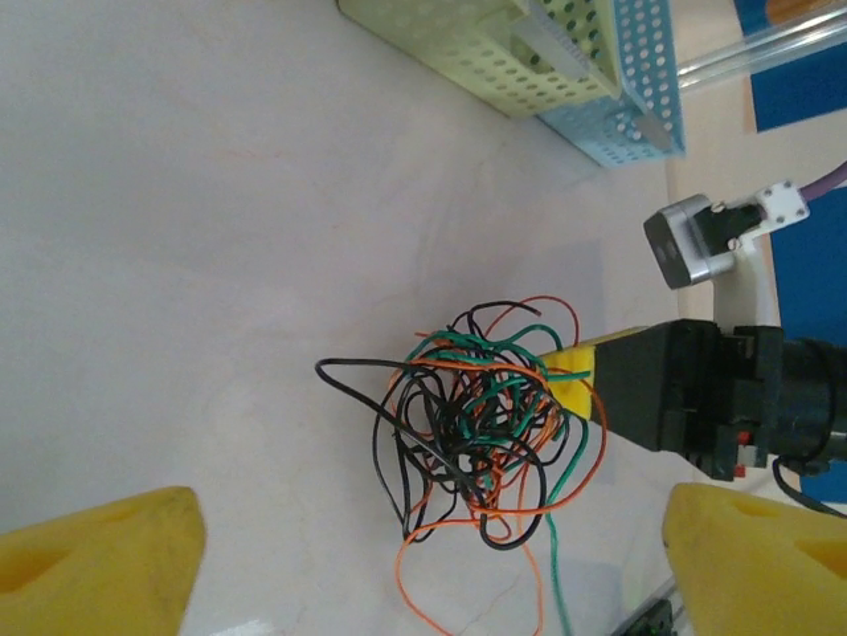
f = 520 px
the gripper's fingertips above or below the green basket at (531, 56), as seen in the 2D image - below
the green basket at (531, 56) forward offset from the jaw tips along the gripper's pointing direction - 0.29 meters
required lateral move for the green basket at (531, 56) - right
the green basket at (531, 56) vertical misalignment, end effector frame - 0.08 meters up
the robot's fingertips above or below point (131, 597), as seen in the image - above
